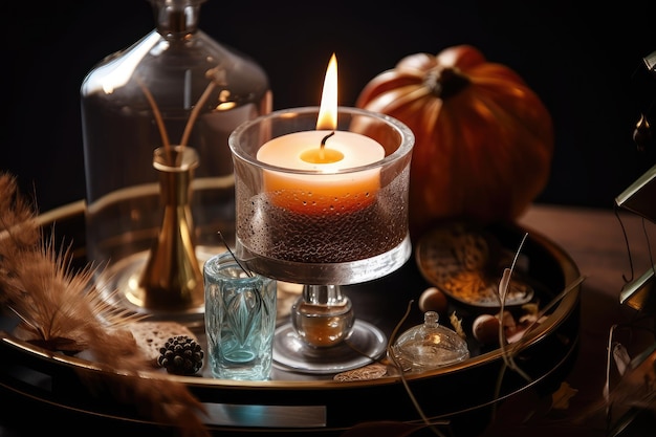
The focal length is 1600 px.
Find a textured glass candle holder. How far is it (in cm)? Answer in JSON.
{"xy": [323, 231], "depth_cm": 84.9}
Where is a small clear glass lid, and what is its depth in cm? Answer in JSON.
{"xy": [430, 345], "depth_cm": 87.4}
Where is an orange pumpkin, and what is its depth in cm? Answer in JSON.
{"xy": [465, 135], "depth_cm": 101.8}
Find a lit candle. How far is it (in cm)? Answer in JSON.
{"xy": [322, 161], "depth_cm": 86.4}
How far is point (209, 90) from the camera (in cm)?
98.0
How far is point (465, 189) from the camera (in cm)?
103.0
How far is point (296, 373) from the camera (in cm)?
89.0
